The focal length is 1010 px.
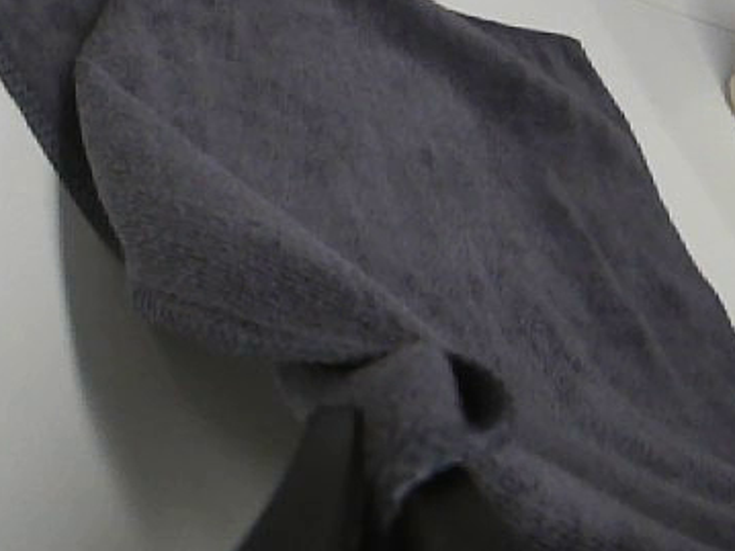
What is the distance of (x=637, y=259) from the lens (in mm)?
407

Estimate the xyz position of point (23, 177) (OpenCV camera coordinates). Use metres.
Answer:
(-0.087, -0.025, 0.255)

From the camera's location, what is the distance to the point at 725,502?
0.342 meters

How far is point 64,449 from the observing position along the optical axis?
22.2 cm

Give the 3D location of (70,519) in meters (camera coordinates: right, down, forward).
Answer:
(-0.062, 0.051, 0.215)

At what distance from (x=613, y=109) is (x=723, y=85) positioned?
155mm

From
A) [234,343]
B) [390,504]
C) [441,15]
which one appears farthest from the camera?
[441,15]

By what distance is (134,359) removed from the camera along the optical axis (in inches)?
9.63

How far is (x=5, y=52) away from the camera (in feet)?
0.893

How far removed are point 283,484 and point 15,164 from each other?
183mm

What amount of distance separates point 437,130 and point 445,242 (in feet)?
0.183

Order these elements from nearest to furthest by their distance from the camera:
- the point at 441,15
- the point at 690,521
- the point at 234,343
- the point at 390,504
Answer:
the point at 390,504 < the point at 234,343 < the point at 690,521 < the point at 441,15

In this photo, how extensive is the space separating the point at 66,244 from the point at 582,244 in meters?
0.207

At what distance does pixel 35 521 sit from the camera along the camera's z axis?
211 mm

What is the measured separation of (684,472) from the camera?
0.340 meters

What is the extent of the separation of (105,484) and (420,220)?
153 mm

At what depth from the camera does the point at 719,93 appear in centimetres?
58.1

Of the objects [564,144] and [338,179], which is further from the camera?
[564,144]

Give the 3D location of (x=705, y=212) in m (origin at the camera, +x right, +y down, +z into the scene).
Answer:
(0.161, -0.031, 0.484)

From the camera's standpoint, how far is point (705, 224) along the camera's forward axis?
477 millimetres

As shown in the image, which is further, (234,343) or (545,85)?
(545,85)

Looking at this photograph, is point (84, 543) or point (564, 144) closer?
point (84, 543)

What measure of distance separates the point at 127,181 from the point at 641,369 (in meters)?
0.209
